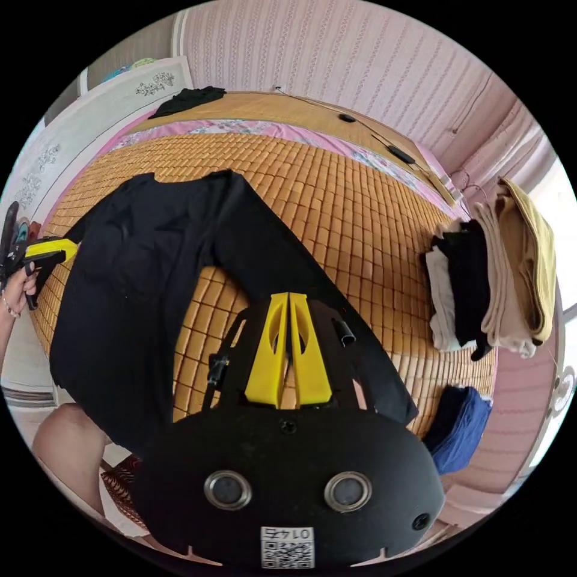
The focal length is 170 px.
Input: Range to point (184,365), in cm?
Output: 20.6 cm
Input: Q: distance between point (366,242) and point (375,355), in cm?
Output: 22.3 cm
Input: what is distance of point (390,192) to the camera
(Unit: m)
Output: 0.405 m
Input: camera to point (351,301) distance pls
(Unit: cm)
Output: 27.7 cm
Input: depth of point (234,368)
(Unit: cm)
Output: 6.7 cm
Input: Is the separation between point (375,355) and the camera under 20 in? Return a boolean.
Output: True
